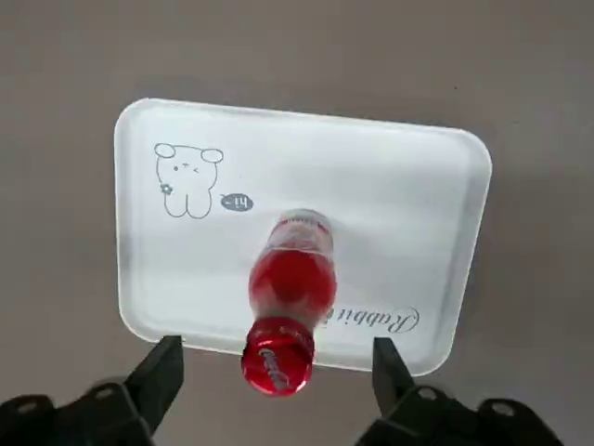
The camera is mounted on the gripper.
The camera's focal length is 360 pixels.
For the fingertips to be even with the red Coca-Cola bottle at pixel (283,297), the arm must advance 0.014 m.
